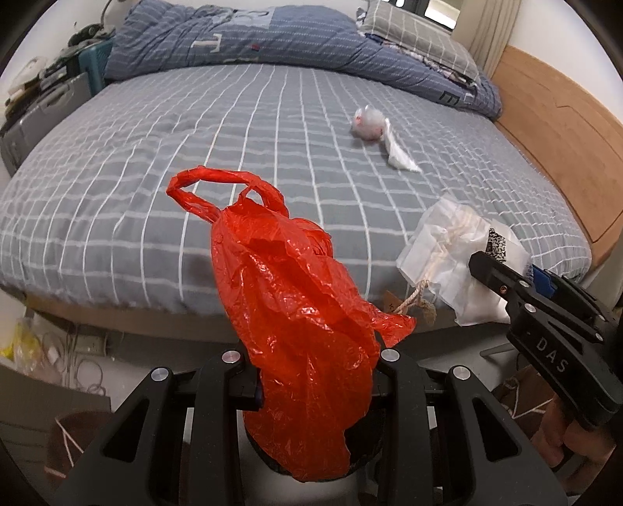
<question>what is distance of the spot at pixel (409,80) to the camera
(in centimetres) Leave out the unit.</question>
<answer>76.5</answer>
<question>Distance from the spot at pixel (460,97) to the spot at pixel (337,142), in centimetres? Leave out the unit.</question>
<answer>101.1</answer>
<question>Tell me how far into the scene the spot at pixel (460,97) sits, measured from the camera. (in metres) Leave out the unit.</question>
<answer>0.811</answer>
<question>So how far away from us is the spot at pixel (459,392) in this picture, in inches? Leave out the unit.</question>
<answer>2.1</answer>
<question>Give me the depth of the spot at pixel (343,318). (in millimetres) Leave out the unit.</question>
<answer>75</answer>
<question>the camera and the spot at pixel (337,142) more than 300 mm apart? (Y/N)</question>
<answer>Y</answer>
